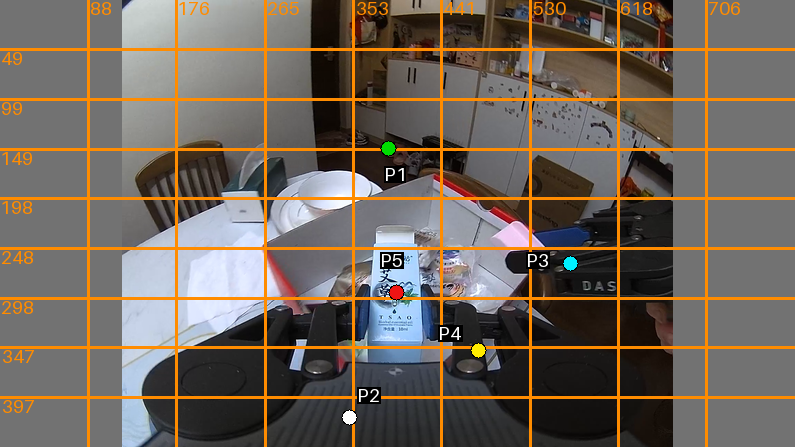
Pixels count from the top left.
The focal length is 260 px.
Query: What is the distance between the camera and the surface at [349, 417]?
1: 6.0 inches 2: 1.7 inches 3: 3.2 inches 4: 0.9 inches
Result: 2
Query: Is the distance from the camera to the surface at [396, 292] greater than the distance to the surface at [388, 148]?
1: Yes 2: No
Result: 2
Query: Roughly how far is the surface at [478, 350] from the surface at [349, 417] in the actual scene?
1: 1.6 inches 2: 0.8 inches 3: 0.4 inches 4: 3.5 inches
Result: 1
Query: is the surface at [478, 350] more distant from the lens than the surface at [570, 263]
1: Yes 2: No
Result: 2
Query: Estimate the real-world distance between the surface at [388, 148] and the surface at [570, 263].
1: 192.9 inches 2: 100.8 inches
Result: 2
